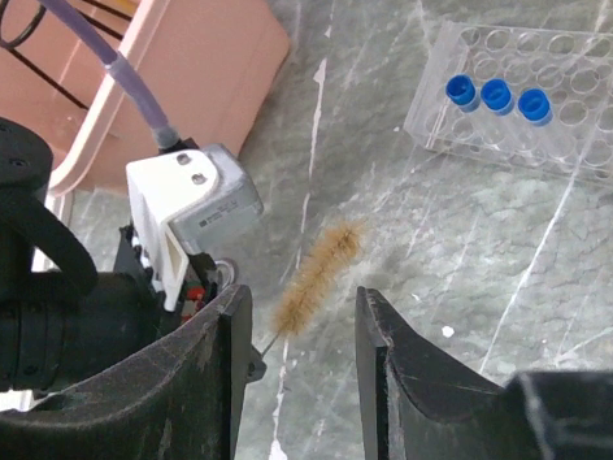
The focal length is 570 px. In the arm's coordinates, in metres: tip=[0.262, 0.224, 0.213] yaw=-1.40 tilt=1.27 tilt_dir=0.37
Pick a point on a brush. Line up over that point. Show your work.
Brush: pixel (321, 277)
Spot straight below the gripper: (512, 373)
Error right in the picture ≈ -0.125 m
Error up in the picture ≈ 0.071 m
Picture right, in the arm's axes = (cos(yaw), sin(yaw)) = (cos(-1.40), sin(-1.40)) = (0.170, -0.985)
Picture up, in the arm's axes = (-sin(yaw), cos(yaw)) = (0.985, 0.170)
Move = error right × picture right + error up × picture up = -0.125 × (0.170, -0.985) + 0.071 × (0.985, 0.170) = (0.049, 0.135) m
Goal = tip + move = (0.262, 0.224) + (0.049, 0.135) = (0.311, 0.359) m
Distance to move = √(0.049² + 0.135²) = 0.144 m
Lined up before moving (within 0.02 m)? 0.144 ≥ 0.02, so no
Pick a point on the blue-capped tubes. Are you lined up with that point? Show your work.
Blue-capped tubes: pixel (496, 95)
Spot straight below the gripper: (512, 373)
Error right in the picture ≈ 0.028 m, after correcting for the viewing angle (in raw pixels, the point is left of the landing spot)
Error up in the picture ≈ 0.121 m
Picture right, in the arm's axes = (cos(yaw), sin(yaw)) = (cos(-1.40), sin(-1.40)) = (0.170, -0.985)
Picture up, in the arm's axes = (-sin(yaw), cos(yaw)) = (0.985, 0.170)
Move = error right × picture right + error up × picture up = 0.028 × (0.170, -0.985) + 0.121 × (0.985, 0.170) = (0.124, -0.007) m
Goal = tip + move = (0.262, 0.224) + (0.124, -0.007) = (0.386, 0.217) m
Distance to move = √(0.124² + (-0.007)²) = 0.124 m
Lined up (within 0.02 m)? 0.124 ≥ 0.02, so no
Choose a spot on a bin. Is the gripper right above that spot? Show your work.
Bin: pixel (191, 29)
Spot straight below the gripper: (512, 373)
Error right in the picture ≈ -0.152 m
Error up in the picture ≈ 0.215 m
Picture right, in the arm's axes = (cos(yaw), sin(yaw)) = (cos(-1.40), sin(-1.40)) = (0.170, -0.985)
Picture up, in the arm's axes = (-sin(yaw), cos(yaw)) = (0.985, 0.170)
Move = error right × picture right + error up × picture up = -0.152 × (0.170, -0.985) + 0.215 × (0.985, 0.170) = (0.186, 0.186) m
Goal = tip + move = (0.262, 0.224) + (0.186, 0.186) = (0.448, 0.410) m
Distance to move = √(0.186² + 0.186²) = 0.263 m
Lined up (within 0.02 m)? 0.263 ≥ 0.02, so no
